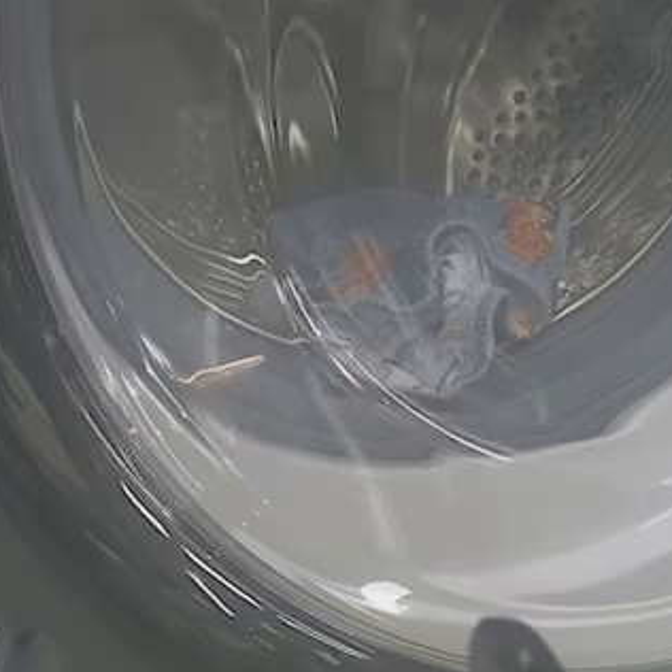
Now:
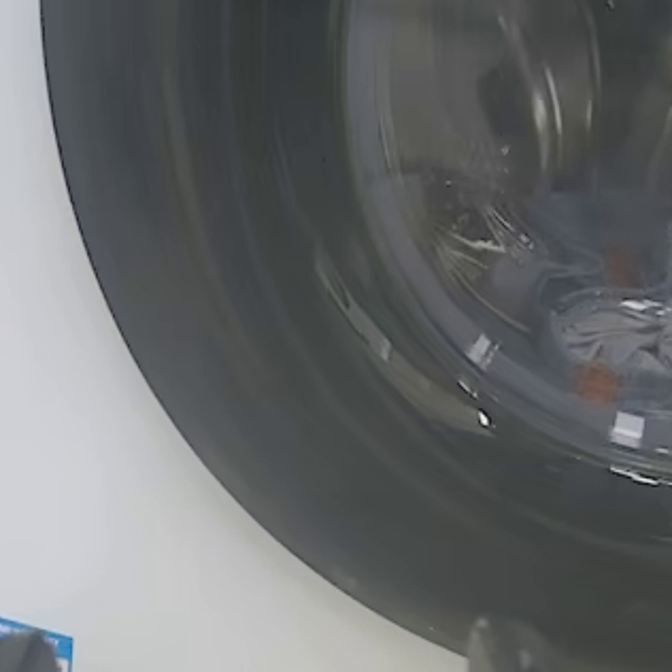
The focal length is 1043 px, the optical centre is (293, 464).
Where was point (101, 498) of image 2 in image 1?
out of view
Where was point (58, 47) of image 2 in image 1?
out of view
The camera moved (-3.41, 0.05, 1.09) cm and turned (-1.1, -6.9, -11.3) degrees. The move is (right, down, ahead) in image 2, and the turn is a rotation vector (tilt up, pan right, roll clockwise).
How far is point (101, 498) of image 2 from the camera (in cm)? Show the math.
In image 1: out of view, so can't triangulate
Estimated depth ≈ 45.1 cm
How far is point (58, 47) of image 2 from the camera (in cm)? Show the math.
In image 1: out of view, so can't triangulate
Estimated depth ≈ 32.9 cm
